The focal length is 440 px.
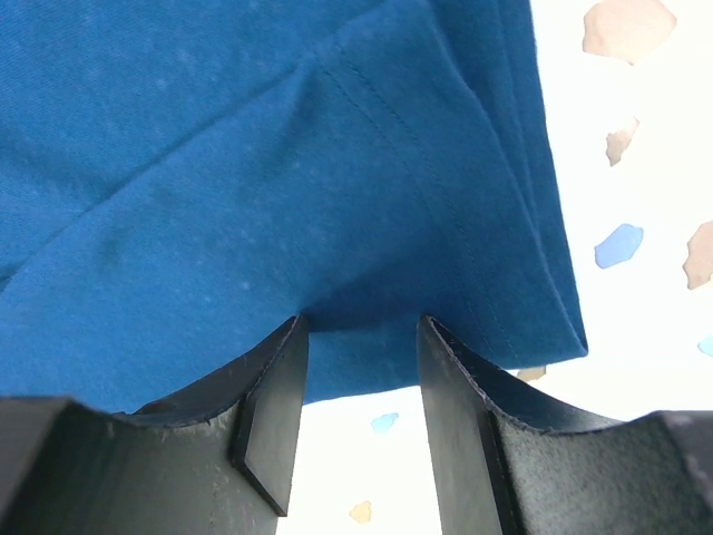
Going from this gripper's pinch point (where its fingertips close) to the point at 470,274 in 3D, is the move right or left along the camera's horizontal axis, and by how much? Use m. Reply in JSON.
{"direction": "right", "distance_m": 0.035}

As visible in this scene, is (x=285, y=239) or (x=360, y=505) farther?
(x=360, y=505)

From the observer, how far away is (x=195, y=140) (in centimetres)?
13.1

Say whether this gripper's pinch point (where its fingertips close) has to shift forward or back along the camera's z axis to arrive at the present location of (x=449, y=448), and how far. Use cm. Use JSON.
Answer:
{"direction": "back", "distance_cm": 5.3}

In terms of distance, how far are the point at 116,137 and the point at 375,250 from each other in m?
0.09

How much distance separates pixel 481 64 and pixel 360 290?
0.255ft

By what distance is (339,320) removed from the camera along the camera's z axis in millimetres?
158

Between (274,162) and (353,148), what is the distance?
0.03m

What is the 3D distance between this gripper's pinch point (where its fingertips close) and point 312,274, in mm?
24

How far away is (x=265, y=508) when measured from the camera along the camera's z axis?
89mm

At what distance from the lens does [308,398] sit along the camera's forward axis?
0.18m

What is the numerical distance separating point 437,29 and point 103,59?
0.10 meters

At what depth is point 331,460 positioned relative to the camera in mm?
197

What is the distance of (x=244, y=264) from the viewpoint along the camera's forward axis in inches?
5.97

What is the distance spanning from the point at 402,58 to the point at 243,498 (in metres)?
0.10

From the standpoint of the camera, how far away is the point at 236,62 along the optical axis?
11.9 cm

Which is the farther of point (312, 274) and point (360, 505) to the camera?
point (360, 505)

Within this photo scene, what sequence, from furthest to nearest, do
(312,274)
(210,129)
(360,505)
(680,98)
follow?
(360,505), (312,274), (210,129), (680,98)

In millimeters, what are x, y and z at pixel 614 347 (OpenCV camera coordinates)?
(83, 24, 145)

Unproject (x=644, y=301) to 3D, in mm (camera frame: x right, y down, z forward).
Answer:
(87, 8, 135)

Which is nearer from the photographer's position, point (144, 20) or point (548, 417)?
point (548, 417)

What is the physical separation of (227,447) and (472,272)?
0.315 feet

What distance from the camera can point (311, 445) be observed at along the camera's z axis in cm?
19.4

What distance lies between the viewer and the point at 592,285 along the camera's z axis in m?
0.14

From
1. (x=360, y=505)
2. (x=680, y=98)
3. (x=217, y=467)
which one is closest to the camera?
(x=217, y=467)

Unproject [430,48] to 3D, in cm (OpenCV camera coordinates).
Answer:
(1.6, -5.6, 10.8)

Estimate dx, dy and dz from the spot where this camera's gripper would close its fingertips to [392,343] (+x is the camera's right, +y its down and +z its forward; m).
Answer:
(0.011, 0.007, 0.010)
